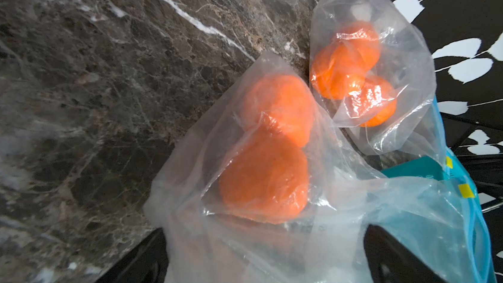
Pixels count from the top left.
What forward advance puts the fingertips level with the bag at 372,73?
Roughly 19.9 cm.
Relative to the gripper's current aim, how far over and up or down is the bag at 372,73?
14.1 cm right / 2.2 cm up.
